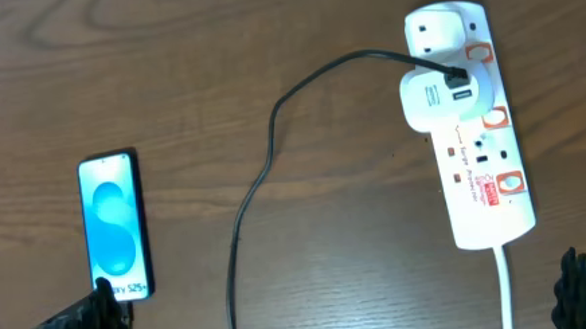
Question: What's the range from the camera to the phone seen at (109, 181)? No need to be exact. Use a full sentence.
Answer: The phone seen at (109, 181) lies at roughly 47 centimeters from the camera.

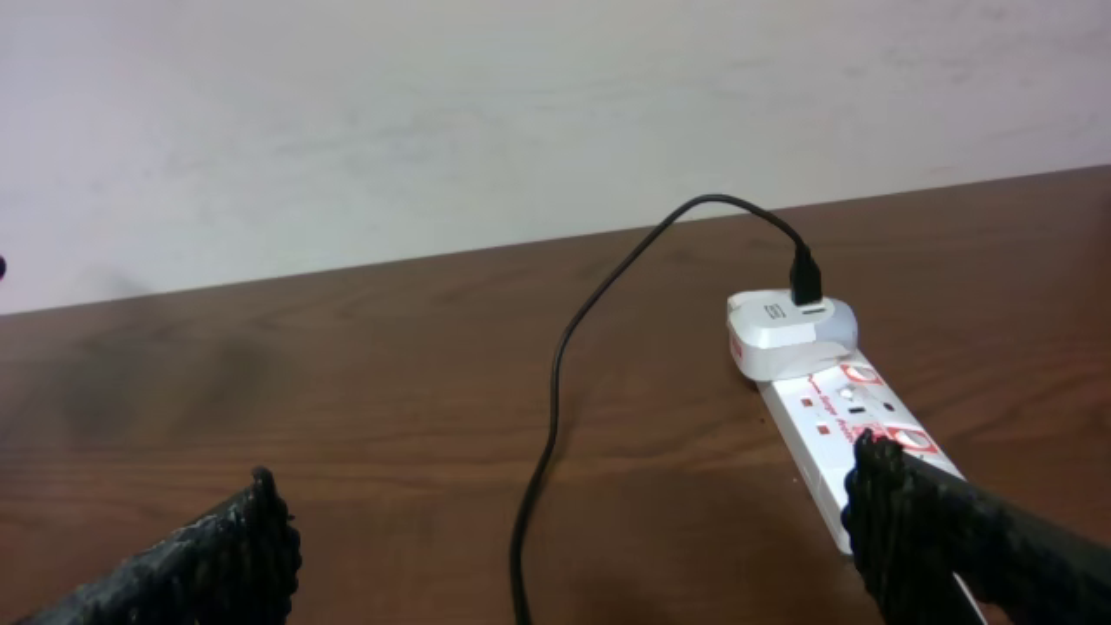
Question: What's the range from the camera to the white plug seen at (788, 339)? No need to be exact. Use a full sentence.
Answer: The white plug seen at (788, 339) lies at roughly 32 centimeters from the camera.

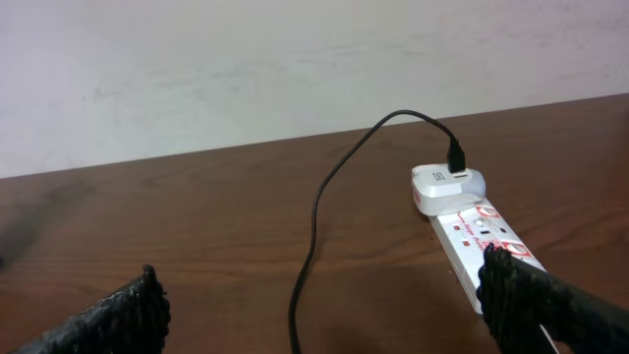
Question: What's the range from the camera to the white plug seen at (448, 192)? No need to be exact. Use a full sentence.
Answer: The white plug seen at (448, 192) lies at roughly 32 centimeters from the camera.

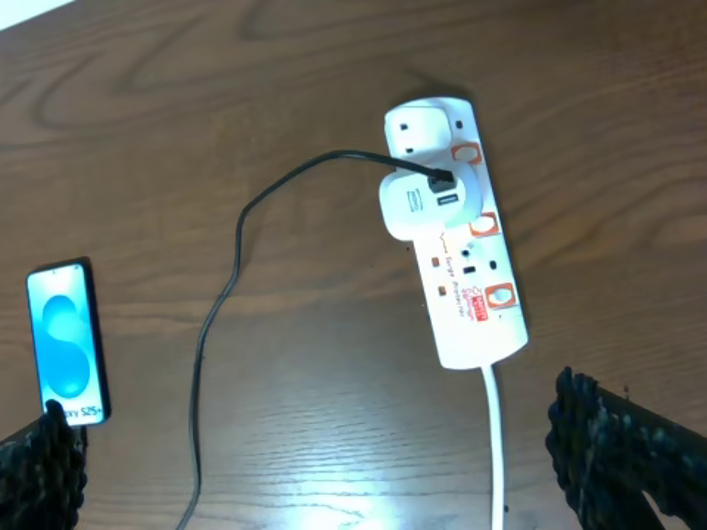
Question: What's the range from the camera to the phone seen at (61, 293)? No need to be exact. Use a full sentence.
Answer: The phone seen at (61, 293) lies at roughly 47 centimeters from the camera.

